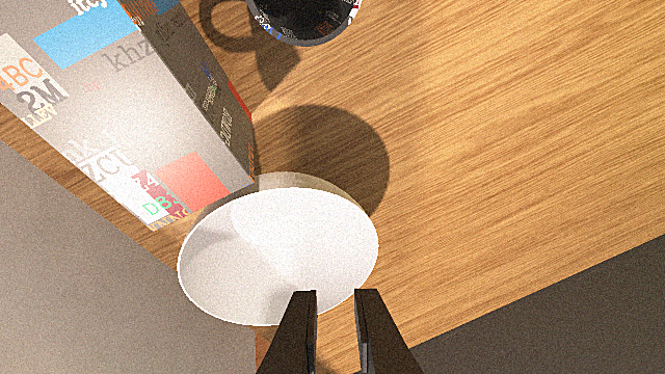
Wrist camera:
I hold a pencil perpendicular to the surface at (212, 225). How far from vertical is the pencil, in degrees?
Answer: 54
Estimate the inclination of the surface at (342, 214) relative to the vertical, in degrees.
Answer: 35
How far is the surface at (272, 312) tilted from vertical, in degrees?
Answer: 11
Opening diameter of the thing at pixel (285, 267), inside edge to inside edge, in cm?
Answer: 22
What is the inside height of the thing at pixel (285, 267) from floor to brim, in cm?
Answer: 9
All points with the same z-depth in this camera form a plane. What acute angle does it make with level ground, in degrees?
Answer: 38
